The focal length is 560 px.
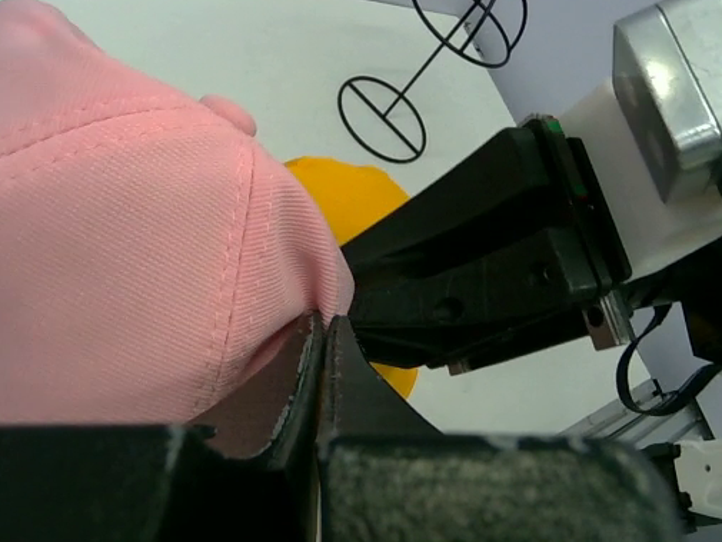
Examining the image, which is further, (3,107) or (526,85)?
(526,85)

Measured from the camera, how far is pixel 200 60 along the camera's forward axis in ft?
2.107

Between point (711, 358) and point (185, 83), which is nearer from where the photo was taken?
point (711, 358)

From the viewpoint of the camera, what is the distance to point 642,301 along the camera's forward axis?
0.738 feet

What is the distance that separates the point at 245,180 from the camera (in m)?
0.127

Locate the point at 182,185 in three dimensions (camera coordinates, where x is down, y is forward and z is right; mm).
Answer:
(-19, 122, -39)

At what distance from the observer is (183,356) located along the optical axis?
121mm

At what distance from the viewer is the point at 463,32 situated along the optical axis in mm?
1013

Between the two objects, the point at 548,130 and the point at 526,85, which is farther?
the point at 526,85

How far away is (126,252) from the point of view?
118mm

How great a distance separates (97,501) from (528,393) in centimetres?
72.0

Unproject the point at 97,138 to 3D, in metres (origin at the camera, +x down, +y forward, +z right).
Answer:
(-0.029, 0.119, -0.057)

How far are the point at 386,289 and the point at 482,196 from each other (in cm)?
4.5

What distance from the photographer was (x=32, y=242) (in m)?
0.115

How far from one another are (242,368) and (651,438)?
2.719 feet

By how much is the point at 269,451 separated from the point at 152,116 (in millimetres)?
90

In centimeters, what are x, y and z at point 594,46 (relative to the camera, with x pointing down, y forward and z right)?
(-36.6, 91.0, 38.0)

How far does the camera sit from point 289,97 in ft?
2.285

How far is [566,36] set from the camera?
939 millimetres

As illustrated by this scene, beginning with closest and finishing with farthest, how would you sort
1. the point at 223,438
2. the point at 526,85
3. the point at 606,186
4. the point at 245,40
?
the point at 223,438, the point at 606,186, the point at 245,40, the point at 526,85

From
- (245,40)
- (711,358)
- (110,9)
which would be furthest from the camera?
(245,40)

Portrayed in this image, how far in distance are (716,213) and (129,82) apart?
153 millimetres

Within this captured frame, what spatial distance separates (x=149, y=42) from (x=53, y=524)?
0.680 meters
